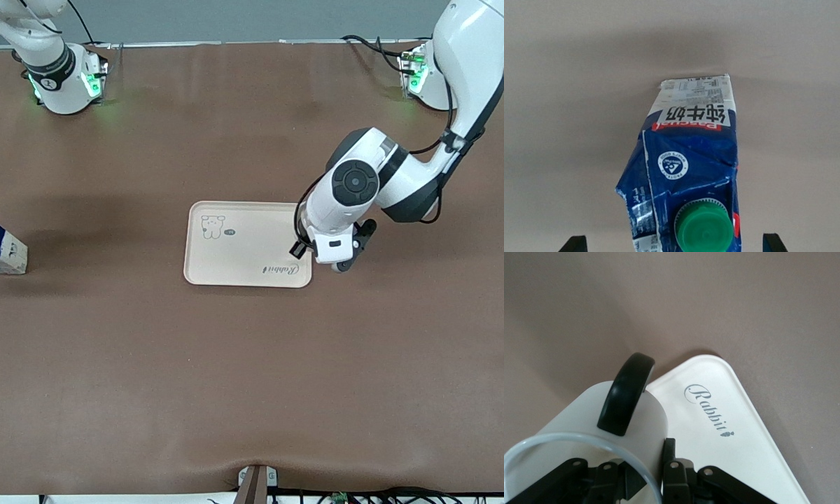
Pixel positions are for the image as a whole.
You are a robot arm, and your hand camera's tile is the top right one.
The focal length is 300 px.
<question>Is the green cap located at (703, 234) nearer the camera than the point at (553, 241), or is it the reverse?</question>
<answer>Should be the green cap located at (703, 234).</answer>
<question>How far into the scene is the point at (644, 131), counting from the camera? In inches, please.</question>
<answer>Approximately 7.1 in.</answer>
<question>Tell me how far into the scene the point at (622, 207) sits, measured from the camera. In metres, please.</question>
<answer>Its depth is about 0.410 m.</answer>
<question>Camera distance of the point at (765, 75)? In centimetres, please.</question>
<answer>Its depth is about 31.8 cm.</answer>
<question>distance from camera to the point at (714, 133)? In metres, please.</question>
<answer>The point at (714, 133) sits about 0.185 m away.</answer>
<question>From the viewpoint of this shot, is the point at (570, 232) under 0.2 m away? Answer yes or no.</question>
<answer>no</answer>
